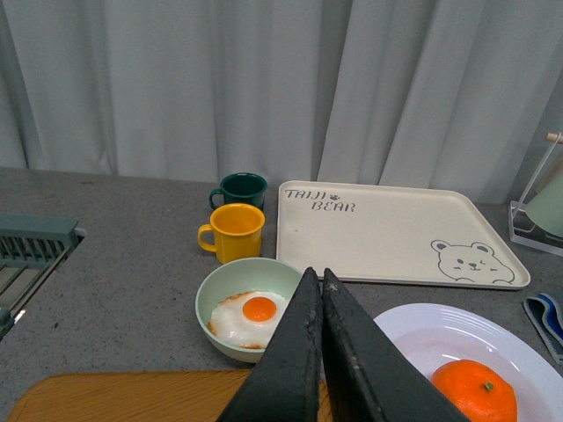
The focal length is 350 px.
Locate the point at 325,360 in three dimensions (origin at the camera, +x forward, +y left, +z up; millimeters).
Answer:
(87, -11, -36)

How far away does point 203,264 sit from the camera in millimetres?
512

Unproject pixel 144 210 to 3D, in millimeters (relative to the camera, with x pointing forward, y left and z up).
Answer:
(624, 243, 10)

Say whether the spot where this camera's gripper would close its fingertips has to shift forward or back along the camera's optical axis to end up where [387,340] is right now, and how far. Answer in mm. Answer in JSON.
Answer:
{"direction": "back", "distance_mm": 31}

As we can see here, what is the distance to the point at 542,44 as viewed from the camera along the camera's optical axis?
543mm

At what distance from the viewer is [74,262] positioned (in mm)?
503

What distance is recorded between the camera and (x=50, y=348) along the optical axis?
0.382m

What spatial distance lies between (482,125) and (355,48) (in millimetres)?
271

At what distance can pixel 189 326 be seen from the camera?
41.7cm

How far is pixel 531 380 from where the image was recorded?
1.198ft

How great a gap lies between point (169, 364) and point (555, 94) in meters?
0.734

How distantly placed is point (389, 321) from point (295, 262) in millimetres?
166

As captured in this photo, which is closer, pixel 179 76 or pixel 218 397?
pixel 218 397

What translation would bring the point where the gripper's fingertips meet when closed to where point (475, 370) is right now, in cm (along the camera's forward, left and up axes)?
(22.5, -17.3, -12.7)

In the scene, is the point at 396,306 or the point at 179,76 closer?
the point at 396,306

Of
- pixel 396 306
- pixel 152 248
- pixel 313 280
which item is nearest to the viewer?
pixel 313 280

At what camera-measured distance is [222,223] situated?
0.510 meters

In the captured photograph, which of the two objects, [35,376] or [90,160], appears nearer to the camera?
[35,376]

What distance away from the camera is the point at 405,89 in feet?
1.998

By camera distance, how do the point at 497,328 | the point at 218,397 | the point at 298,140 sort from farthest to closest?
1. the point at 298,140
2. the point at 497,328
3. the point at 218,397

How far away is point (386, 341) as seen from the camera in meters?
0.071

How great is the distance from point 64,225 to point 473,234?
0.694 metres

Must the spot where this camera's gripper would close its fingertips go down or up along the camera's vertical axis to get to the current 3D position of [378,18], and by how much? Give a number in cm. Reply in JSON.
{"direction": "up", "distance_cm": 32.2}

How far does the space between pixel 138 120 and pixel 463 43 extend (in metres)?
0.569

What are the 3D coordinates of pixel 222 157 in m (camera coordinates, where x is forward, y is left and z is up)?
(0.701, 0.117, 0.117)

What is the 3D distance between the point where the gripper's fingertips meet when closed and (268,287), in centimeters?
35.3

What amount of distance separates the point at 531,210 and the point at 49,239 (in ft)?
2.594
